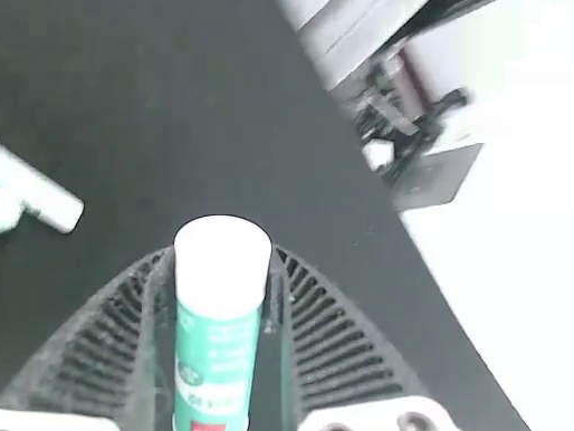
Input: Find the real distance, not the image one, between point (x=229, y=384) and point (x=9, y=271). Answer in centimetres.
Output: 20.3 centimetres
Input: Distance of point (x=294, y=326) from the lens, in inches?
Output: 4.2 inches
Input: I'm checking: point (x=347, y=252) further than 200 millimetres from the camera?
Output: yes
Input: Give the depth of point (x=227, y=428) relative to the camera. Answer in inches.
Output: 5.7 inches
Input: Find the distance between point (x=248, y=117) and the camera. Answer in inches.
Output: 16.1 inches
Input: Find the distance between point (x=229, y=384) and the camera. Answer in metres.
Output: 0.135 metres
